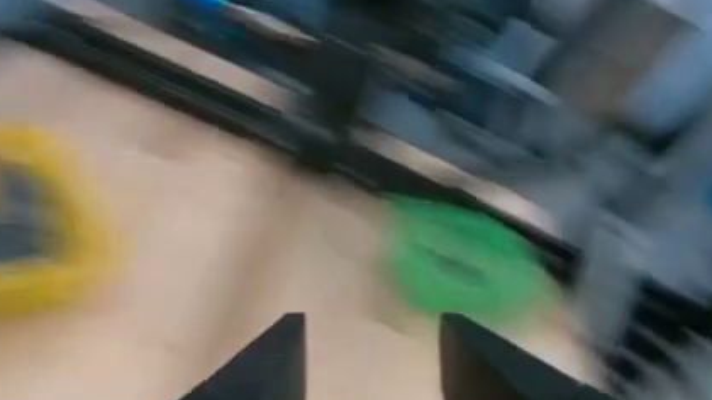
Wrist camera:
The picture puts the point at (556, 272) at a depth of 72 cm.
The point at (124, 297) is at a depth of 40 cm.
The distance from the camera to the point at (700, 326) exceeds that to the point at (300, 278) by 26 cm.
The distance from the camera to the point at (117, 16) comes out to 74 cm.
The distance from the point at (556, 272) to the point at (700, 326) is 23 cm.
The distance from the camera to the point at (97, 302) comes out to 39 cm.
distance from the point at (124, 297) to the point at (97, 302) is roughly 2 cm
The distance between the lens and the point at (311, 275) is 51 cm.
